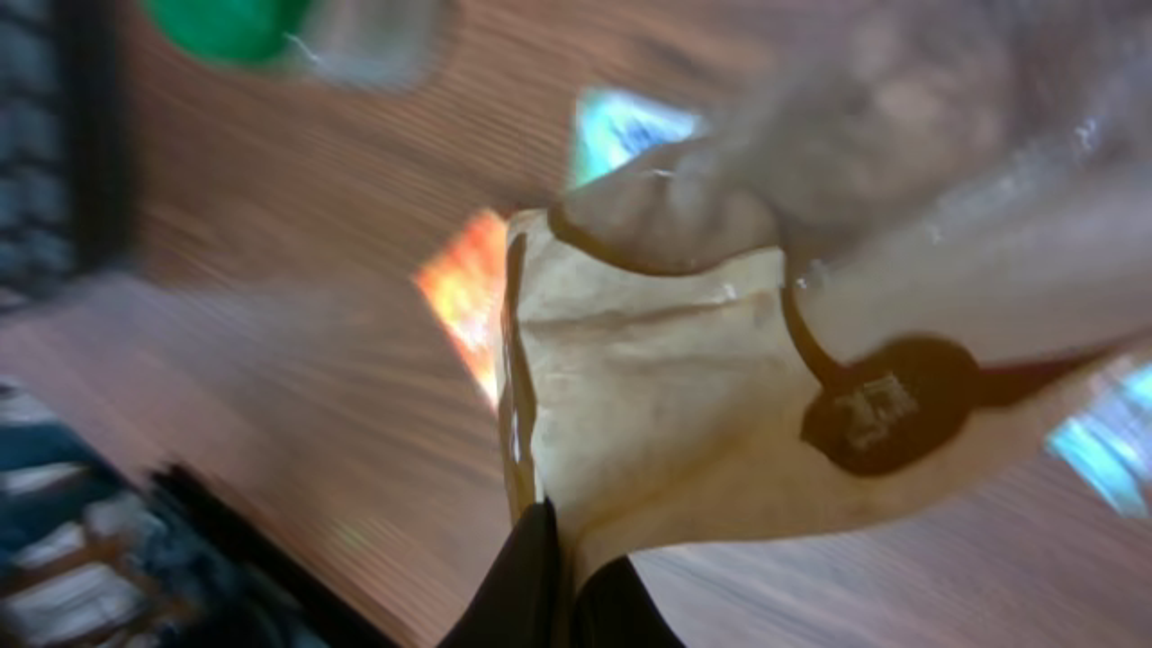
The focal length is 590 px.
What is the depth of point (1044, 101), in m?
0.155
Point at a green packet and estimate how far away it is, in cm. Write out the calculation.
Position in the image: (625, 123)
Edges: (606, 88), (636, 155)
Size in the image = sqrt((636 - 606)^2 + (155 - 88)^2) = 73 px
Real size: about 2.7 cm
Depth = focal length * real size / size in the image = 590 * 2.7 / 73 = 21.8 cm
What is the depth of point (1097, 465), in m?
0.168
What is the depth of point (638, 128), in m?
0.209
